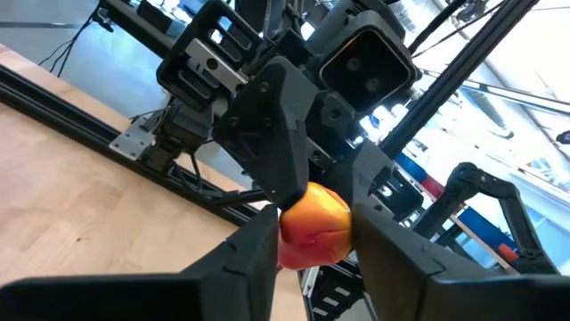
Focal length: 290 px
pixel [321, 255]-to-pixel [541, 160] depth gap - 419.1 centimeters
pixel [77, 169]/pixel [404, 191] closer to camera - pixel [404, 191]
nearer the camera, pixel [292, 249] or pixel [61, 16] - pixel [292, 249]
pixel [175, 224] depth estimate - 49.3 centimeters
